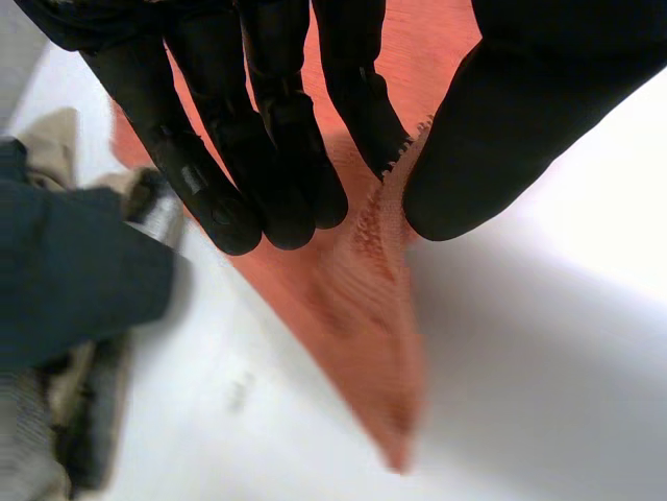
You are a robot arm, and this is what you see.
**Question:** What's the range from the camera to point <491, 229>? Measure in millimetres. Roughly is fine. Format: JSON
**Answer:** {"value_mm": 181}

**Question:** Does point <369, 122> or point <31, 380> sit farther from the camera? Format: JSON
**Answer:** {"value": "point <31, 380>"}

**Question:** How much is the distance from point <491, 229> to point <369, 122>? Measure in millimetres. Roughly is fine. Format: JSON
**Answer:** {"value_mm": 81}

